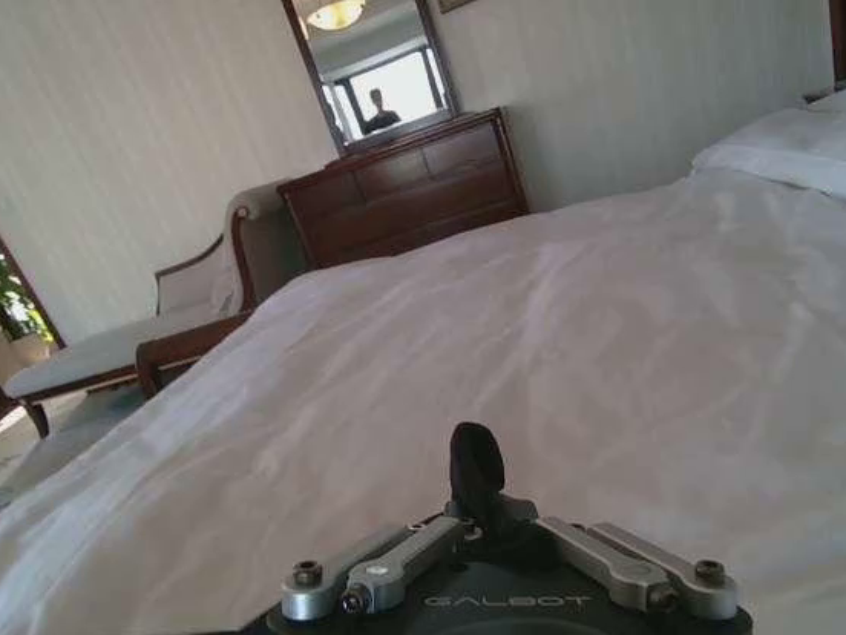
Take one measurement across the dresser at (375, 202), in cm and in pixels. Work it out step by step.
Actual size ≈ 111.6 cm
Opposite edges: (298, 227), (511, 159)
Size in the image = sqrt((511 - 298)^2 + (227 - 159)^2) = 224 px
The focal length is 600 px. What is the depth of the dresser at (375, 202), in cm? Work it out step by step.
Depth = focal length * actual size / size in the image = 600 * 111.6 / 224 = 298.9 cm
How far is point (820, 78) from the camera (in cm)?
288.3
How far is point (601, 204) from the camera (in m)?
1.309
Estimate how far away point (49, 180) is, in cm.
361.9
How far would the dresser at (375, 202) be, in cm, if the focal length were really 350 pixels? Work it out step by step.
Depth = focal length * actual size / size in the image = 350 * 111.6 / 224 = 174.4 cm
